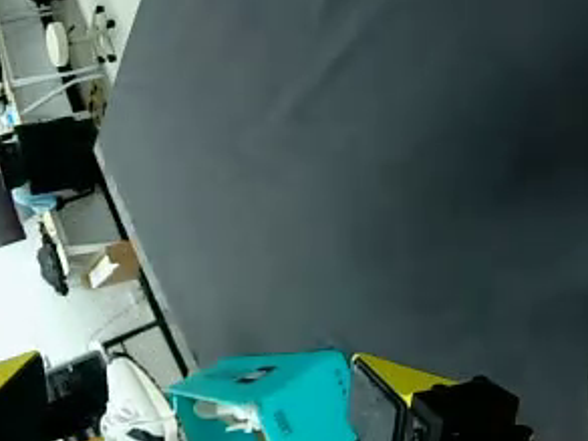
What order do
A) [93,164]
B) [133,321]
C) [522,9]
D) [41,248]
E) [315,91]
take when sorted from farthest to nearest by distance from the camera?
[133,321] → [41,248] → [93,164] → [315,91] → [522,9]

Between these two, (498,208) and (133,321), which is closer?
(498,208)

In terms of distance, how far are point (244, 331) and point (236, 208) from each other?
0.257m

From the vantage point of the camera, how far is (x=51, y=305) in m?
2.883

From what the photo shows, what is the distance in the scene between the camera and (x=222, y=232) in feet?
2.383

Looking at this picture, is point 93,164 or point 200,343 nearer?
point 200,343

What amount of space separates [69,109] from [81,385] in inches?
94.43

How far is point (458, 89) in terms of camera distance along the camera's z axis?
343 millimetres

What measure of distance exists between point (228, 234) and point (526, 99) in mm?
523

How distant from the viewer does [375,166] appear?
1.447 feet

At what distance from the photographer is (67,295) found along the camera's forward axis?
2.976 m

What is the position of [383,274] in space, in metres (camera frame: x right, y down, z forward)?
(0.104, 0.062, 0.479)

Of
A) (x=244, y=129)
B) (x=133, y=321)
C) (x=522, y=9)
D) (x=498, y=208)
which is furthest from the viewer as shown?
(x=133, y=321)

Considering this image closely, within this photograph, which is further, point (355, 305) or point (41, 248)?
point (41, 248)

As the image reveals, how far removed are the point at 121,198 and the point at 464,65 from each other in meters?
0.988

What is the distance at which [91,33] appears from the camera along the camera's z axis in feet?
9.016

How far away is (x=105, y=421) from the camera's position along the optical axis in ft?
1.879

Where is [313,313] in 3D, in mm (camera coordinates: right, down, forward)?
(30, 132, 603)

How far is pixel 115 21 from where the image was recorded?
8.122 feet

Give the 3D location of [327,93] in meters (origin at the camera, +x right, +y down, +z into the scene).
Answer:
(0.040, -0.137, 0.454)

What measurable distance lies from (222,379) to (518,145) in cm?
58.5

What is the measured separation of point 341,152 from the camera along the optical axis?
1.542 ft

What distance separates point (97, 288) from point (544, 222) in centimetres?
335.9
